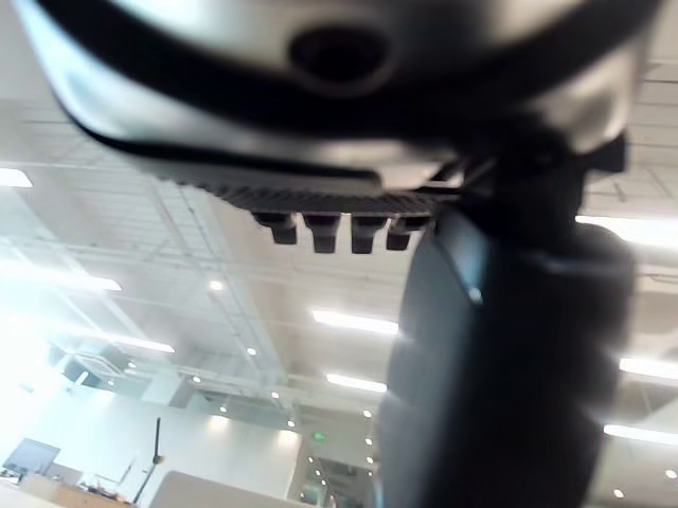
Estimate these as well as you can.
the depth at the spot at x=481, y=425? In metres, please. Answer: 0.046
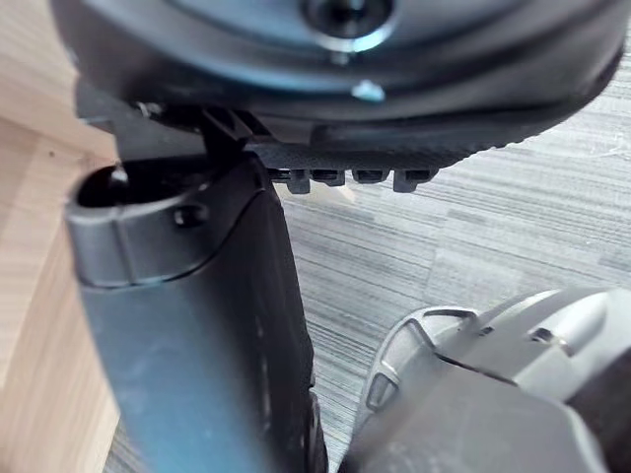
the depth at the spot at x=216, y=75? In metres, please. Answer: 0.045
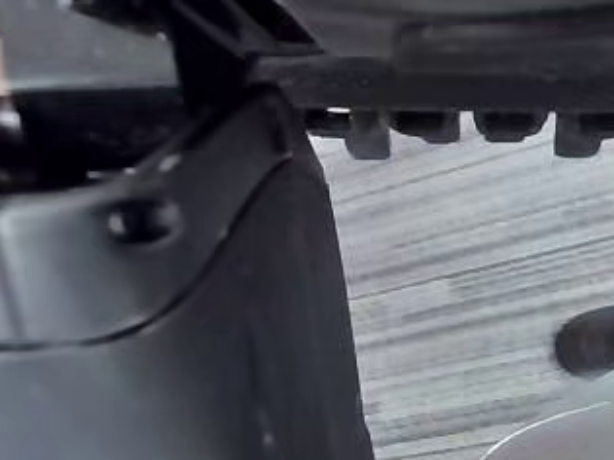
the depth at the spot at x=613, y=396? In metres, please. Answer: 0.114
